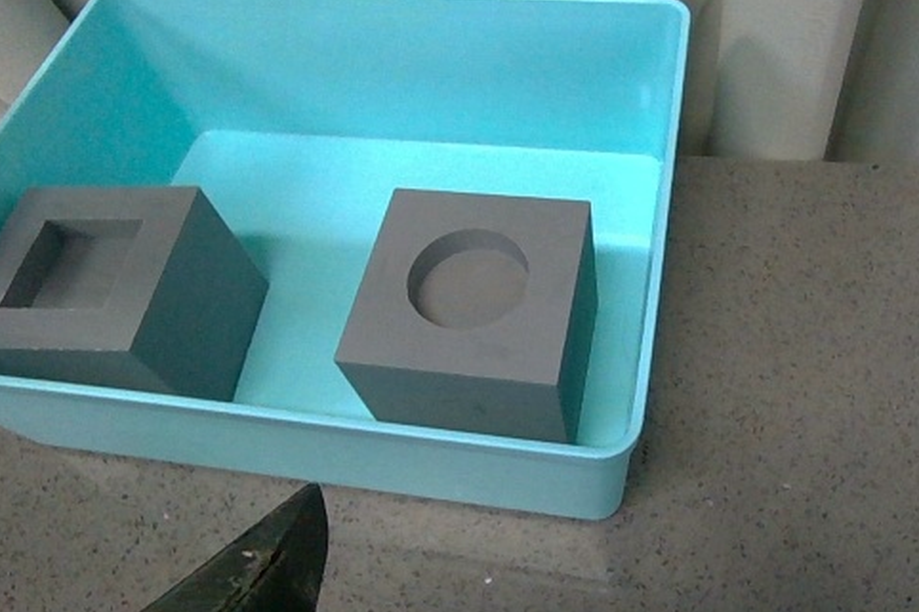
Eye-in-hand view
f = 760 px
The box at <300, 105> would fall on which page of a book spread, right or left, if the image is printed mirrored?
right
For someone being photographed and looking back at this camera, is the cube at <126, 288> on their left or right?
right
